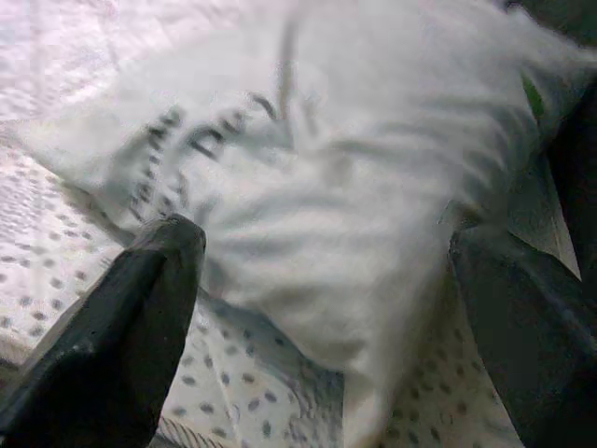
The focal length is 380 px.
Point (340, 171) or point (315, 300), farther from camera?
point (340, 171)
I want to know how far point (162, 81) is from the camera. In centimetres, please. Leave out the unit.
28.4
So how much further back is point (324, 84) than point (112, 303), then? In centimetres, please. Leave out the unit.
19.1
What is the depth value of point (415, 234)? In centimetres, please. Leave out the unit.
18.8
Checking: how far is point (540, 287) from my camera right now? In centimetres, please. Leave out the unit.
6.8
